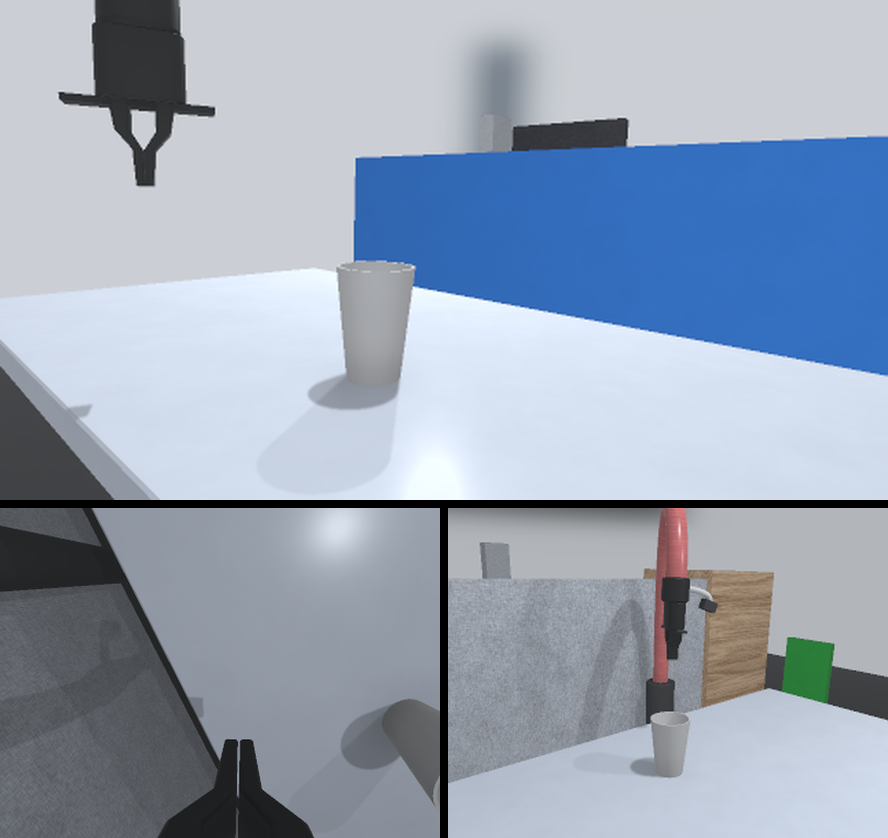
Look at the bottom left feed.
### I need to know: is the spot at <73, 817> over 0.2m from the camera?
yes

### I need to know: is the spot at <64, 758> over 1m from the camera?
no

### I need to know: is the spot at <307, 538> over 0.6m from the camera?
no

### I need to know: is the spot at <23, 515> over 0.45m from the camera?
yes

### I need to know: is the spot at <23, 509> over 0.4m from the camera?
yes

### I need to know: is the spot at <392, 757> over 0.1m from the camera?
yes

